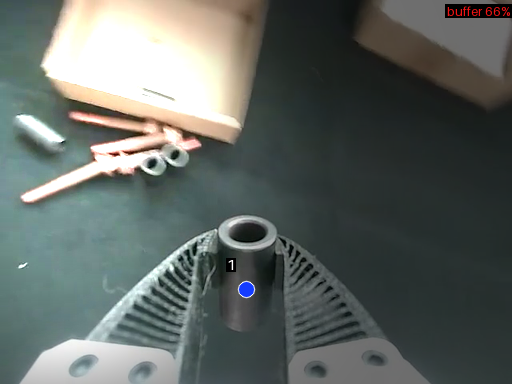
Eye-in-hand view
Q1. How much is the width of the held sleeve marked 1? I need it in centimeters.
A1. 1.9 cm

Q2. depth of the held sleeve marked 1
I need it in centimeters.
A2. 12.3 cm

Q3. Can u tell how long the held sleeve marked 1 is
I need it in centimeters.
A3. 4.2 cm

